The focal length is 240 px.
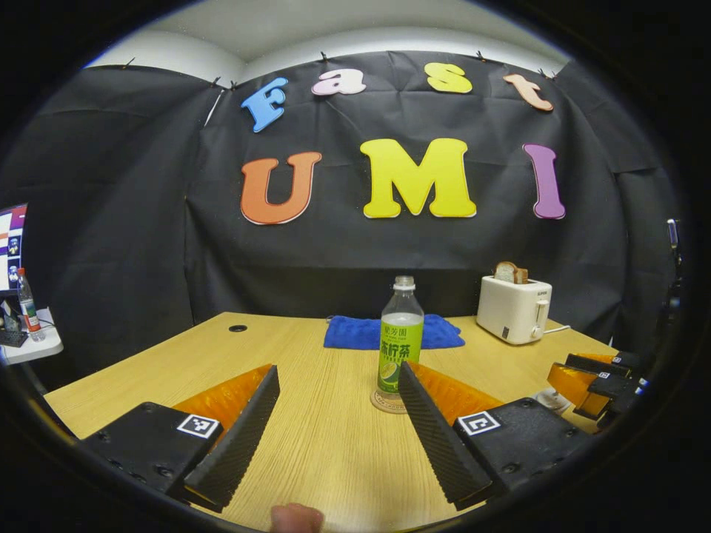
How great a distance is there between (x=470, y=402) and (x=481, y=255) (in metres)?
0.633

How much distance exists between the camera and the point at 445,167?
24.55 inches

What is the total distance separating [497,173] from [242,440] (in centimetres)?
86.0

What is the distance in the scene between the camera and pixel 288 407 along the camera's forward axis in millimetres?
266

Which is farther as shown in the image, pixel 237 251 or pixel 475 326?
pixel 237 251

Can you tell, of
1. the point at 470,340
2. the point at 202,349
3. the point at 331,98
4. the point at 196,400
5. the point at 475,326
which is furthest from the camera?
the point at 331,98

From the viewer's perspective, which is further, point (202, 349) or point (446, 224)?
point (446, 224)

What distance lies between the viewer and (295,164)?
714 mm

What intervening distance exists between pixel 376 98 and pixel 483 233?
0.653m

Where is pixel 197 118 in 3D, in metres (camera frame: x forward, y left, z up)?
(0.704, 0.713, 0.807)

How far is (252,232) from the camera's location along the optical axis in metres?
0.716

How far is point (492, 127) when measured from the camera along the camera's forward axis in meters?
0.602

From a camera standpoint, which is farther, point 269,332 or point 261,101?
point 261,101

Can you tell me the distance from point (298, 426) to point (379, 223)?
0.580 m

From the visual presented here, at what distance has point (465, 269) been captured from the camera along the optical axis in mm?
633

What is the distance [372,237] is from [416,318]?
0.404m

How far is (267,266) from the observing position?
27.79 inches

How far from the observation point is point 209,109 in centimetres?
75.6

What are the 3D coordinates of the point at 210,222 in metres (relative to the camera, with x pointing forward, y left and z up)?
(0.726, 0.518, 0.186)

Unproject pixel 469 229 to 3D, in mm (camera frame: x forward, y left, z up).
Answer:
(627, -332, 122)

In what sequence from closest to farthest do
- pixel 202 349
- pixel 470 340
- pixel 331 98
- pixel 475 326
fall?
pixel 202 349 < pixel 470 340 < pixel 475 326 < pixel 331 98

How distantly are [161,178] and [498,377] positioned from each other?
1.178 metres

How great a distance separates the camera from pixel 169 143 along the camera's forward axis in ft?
1.977
